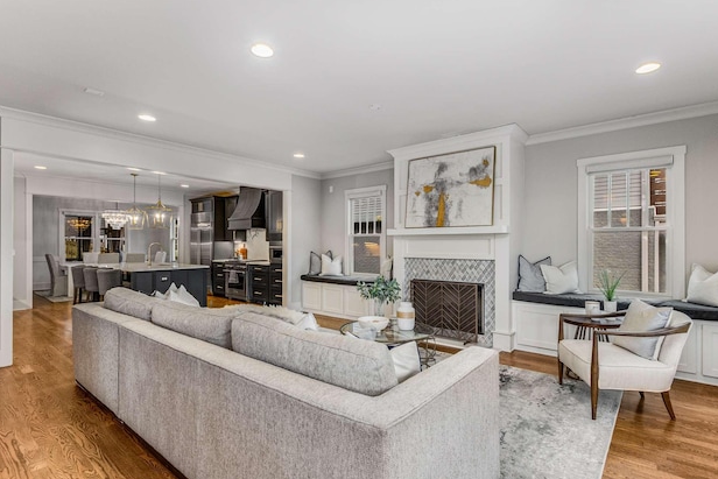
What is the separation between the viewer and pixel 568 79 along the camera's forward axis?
3.14 m

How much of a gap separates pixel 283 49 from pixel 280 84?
0.60 metres

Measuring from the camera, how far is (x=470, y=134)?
4.55 meters

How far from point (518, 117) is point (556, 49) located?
1407 mm

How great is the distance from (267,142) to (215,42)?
8.48ft

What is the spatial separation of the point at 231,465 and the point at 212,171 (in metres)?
4.73

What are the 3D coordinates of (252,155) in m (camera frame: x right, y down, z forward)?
(-1.64, -1.29, 5.86)

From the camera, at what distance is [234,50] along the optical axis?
2.67 meters

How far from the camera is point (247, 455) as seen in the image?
1.56 metres

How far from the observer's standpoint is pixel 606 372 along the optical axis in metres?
2.74

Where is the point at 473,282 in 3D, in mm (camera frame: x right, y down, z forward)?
(1414, 532, 4674)

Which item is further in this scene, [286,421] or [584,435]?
[584,435]

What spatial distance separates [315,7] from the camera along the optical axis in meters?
2.20

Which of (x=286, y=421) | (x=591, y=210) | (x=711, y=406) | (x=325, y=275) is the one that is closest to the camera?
(x=286, y=421)

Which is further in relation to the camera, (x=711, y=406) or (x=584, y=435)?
(x=711, y=406)

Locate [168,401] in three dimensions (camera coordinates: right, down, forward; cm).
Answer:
(-102, 86, 202)

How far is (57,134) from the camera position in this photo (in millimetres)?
4152

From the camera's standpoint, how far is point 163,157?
503 cm

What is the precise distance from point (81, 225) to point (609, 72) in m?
11.3

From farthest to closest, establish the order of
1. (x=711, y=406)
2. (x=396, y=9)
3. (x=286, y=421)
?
(x=711, y=406)
(x=396, y=9)
(x=286, y=421)

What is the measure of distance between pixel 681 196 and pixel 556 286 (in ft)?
4.89

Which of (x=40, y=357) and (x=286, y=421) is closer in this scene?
(x=286, y=421)

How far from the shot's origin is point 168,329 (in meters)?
2.36
